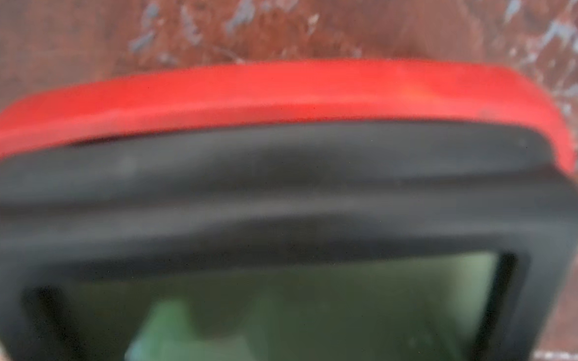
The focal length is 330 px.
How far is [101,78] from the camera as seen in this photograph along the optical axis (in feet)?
0.227

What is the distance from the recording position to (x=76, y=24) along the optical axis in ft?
0.213

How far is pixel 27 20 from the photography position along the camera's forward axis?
0.211ft

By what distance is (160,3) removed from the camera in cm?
6.4

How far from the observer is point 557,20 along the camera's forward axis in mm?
67

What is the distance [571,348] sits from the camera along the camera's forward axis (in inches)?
4.17

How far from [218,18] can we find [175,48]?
11 millimetres

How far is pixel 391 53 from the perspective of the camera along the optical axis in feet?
0.226

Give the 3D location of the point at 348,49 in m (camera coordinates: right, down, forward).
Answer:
(0.012, -0.025, 0.068)

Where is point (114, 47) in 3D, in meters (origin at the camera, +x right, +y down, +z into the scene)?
(-0.036, -0.025, 0.067)

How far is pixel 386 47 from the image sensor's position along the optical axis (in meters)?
0.068

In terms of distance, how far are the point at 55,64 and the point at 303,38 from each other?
5.1cm

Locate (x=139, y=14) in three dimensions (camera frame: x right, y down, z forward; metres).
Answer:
(-0.029, -0.031, 0.064)

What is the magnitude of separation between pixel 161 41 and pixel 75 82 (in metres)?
0.021

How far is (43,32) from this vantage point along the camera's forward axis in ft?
0.214
